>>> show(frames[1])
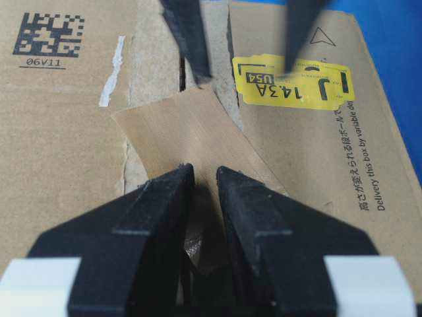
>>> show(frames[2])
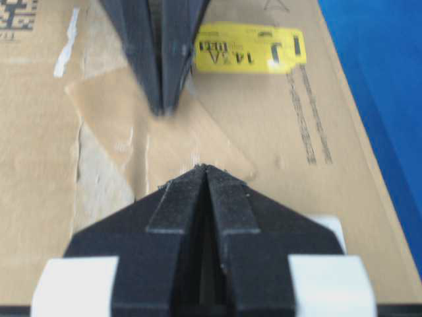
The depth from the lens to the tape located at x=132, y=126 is 0.18 metres.
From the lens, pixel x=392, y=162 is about 0.32 metres away.
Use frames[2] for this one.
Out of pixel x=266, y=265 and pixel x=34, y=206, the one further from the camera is pixel x=34, y=206.
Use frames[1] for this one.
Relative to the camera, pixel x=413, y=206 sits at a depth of 0.18 metres.
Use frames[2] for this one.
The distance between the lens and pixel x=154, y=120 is 0.18 metres.
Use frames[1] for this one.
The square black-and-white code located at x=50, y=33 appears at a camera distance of 0.21 metres.
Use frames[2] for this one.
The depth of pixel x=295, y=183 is 0.18 metres.
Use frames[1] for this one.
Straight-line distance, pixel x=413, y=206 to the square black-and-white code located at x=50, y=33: 0.19 metres.
